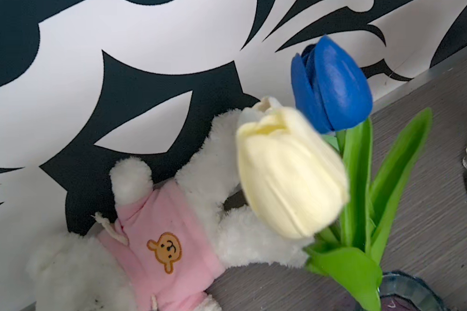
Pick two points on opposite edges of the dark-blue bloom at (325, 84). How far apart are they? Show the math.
True size ≈ 3.8 cm
Endpoints: (302, 53), (356, 125)
Size in pixels = √((356 − 302)² + (125 − 53)²) = 90 px
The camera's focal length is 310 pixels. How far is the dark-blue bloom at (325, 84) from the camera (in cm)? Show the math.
Depth = focal length × true size ÷ size in pixels = 310 × 3.8 ÷ 90 = 13.1 cm
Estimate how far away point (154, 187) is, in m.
0.41
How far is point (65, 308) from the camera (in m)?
0.31
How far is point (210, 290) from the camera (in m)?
0.38
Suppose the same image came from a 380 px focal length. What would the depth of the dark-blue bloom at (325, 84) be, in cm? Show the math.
Depth = focal length × true size ÷ size in pixels = 380 × 3.8 ÷ 90 = 16.0 cm
